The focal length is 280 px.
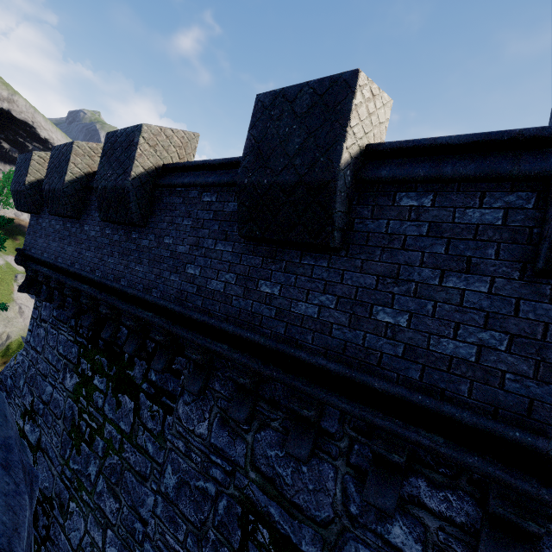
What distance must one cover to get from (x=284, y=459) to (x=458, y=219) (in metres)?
3.55

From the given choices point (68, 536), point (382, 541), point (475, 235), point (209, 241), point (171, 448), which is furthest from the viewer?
point (68, 536)

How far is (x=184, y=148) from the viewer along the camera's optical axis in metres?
5.71

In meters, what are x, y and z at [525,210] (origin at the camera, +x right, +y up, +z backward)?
(2.09, 0.54, -2.31)

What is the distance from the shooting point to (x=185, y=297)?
4453mm

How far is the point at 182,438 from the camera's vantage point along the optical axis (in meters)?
4.74

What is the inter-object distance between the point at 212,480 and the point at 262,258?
3546 millimetres

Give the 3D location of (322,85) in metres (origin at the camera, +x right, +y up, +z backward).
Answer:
(0.49, 2.04, -2.96)

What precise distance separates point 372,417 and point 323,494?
4.62 feet

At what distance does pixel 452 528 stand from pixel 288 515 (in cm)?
189

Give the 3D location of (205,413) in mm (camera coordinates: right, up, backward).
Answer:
(-1155, -2260, -4535)

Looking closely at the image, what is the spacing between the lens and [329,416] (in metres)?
3.45

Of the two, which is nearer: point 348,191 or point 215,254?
point 348,191

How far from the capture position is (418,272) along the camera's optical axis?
268 cm

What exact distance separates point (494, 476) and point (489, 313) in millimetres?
1311

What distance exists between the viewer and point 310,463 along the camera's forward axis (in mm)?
3490

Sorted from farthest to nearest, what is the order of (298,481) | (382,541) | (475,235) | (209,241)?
(209,241)
(298,481)
(382,541)
(475,235)

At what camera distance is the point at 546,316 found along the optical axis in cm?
215

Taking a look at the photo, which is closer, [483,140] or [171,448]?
[483,140]

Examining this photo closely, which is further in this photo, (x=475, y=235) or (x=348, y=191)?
(x=348, y=191)

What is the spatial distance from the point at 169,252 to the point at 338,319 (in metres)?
3.25

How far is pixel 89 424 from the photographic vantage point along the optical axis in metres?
6.38

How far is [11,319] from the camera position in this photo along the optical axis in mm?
38719
